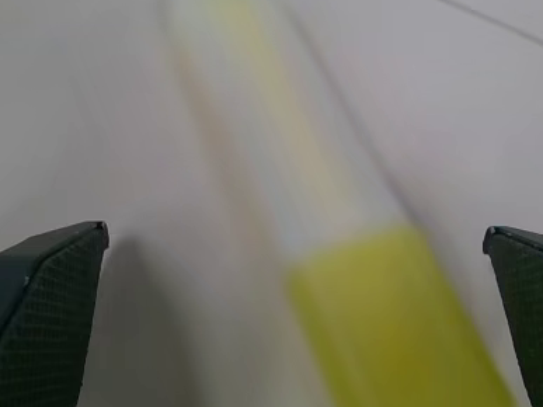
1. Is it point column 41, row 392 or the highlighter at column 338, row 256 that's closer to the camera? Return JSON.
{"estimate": "point column 41, row 392"}
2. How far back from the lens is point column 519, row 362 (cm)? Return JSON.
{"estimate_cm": 8.9}
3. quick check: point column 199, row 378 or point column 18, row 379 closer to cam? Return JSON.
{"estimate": "point column 18, row 379"}
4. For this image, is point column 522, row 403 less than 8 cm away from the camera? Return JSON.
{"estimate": false}
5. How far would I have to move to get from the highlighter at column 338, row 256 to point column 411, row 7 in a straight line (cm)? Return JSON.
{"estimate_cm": 8.9}
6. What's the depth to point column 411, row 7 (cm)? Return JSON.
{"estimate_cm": 15.9}
